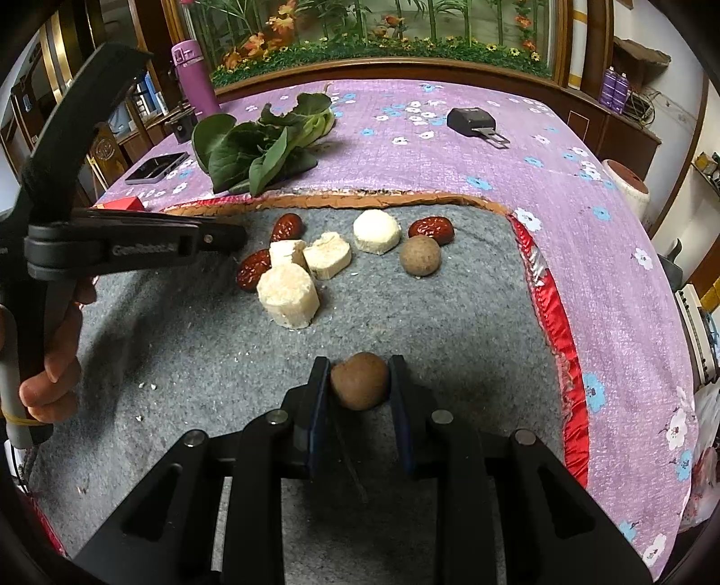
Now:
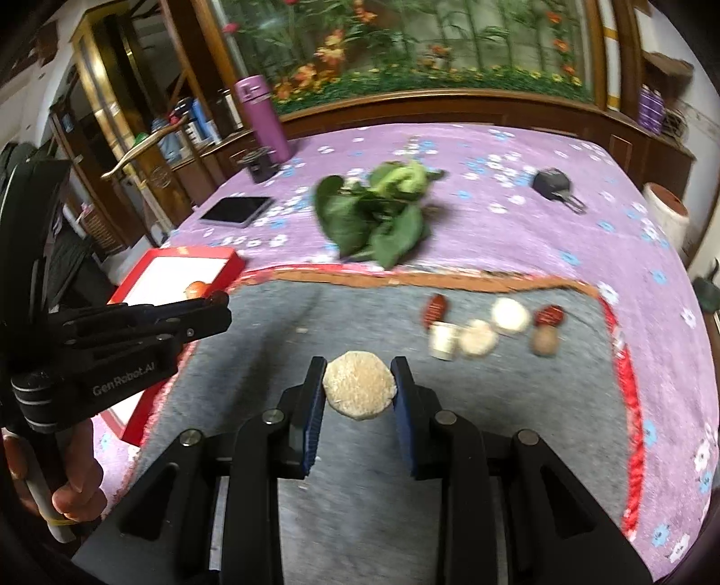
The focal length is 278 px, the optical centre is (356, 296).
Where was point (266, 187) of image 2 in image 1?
[187, 145]
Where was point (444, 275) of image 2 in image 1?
[312, 196]
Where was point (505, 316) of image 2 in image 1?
[367, 228]
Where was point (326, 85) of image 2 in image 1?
[273, 54]
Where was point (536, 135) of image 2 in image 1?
[471, 89]
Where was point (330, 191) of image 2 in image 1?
[218, 130]
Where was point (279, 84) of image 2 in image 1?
[228, 54]
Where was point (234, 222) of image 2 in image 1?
[150, 179]
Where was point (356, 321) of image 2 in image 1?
hidden
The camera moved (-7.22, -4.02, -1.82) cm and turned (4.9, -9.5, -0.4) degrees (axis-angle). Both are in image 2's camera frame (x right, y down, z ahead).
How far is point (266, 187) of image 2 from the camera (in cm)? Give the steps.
In image 1: (187, 145)
Lens distortion: too large to triangulate
Estimated depth: about 47.3 cm
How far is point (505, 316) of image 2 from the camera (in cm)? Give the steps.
In image 1: (367, 228)
Lens distortion: too large to triangulate
Estimated depth: about 17.5 cm
